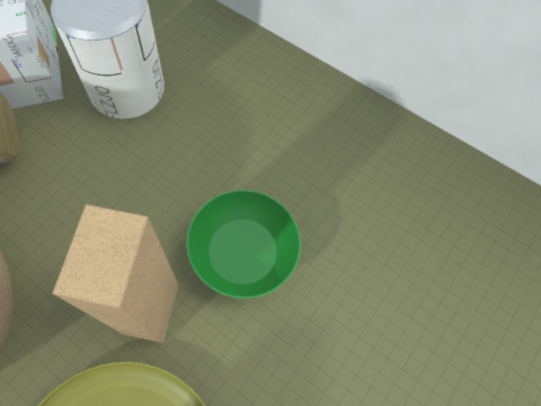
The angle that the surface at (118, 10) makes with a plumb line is 90°.
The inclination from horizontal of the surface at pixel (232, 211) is 50°.
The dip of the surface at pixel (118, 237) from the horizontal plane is 0°.
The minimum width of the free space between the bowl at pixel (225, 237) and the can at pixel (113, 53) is 12 cm.
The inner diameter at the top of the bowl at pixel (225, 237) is 9 cm.
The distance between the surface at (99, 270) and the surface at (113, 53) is 20 cm.
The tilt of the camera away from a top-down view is 24°.
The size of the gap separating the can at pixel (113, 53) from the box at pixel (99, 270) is 15 cm.
